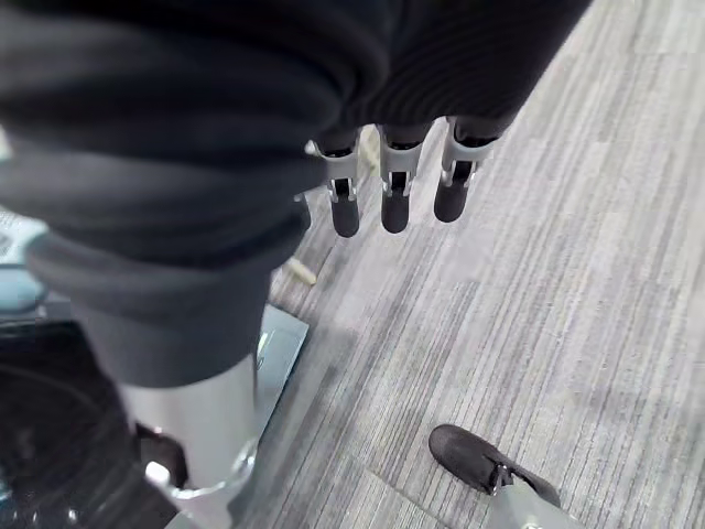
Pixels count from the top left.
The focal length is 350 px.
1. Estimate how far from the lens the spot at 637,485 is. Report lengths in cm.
45.8
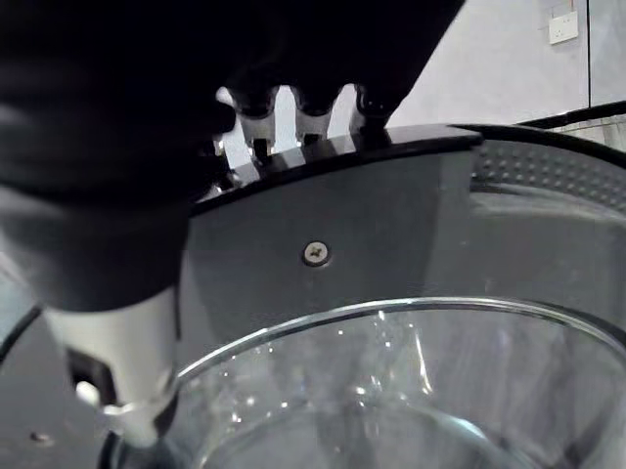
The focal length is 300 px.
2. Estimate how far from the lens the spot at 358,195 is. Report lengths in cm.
13.9
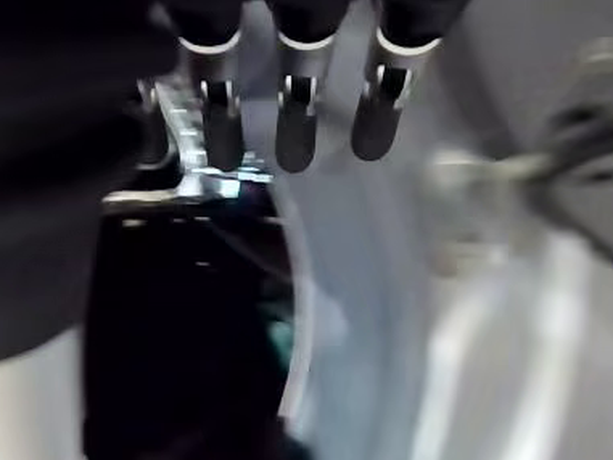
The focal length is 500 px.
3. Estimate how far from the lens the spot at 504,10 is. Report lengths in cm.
19.6
